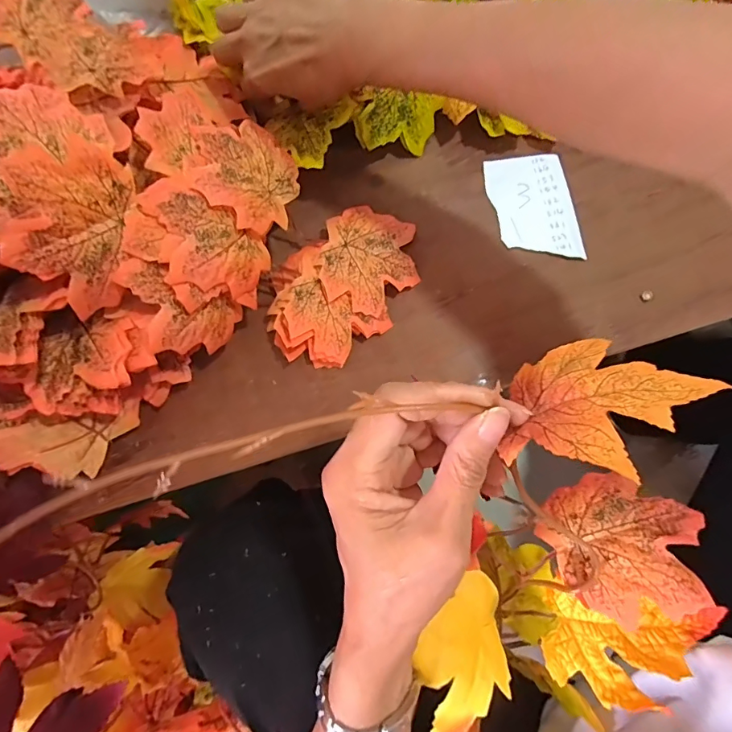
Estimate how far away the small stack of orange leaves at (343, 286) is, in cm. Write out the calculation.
Edge pixels: (280, 350), (413, 224)
Real span ≈ 14.0 cm
Span in pixels = √((413 − 280)² + (350 − 224)²) = 183 px
Focal length ≈ 450 px
Distance = focal length × real span ÷ span in pixels = 450 × 14.0 ÷ 183 = 34.4 cm
